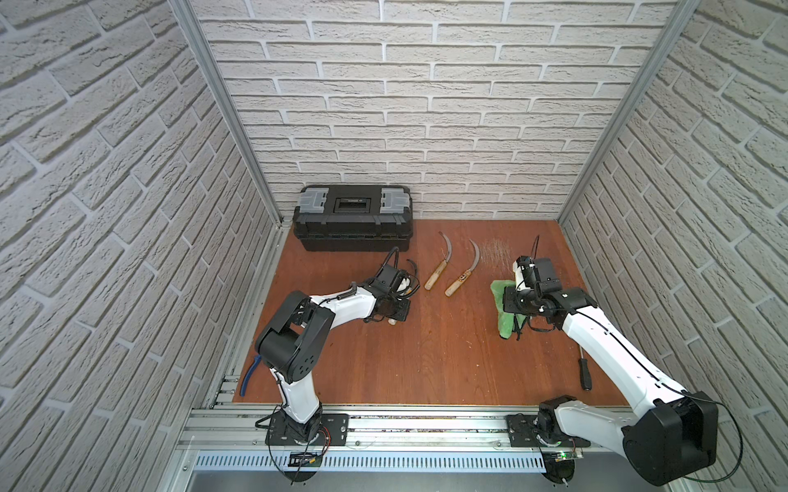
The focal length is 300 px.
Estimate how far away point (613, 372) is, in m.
0.475
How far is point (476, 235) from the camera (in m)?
1.197
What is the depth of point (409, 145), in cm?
102.0
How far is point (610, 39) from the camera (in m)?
0.773
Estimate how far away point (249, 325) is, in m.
0.959
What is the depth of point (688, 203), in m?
0.702
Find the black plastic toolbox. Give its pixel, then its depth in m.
(353, 217), 0.998 m
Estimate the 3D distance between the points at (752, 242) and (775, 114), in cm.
23.2
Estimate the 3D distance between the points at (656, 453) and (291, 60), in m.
1.104
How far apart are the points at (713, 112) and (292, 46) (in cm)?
100.8
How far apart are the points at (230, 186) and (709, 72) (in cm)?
127.4
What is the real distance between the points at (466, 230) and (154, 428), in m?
1.081
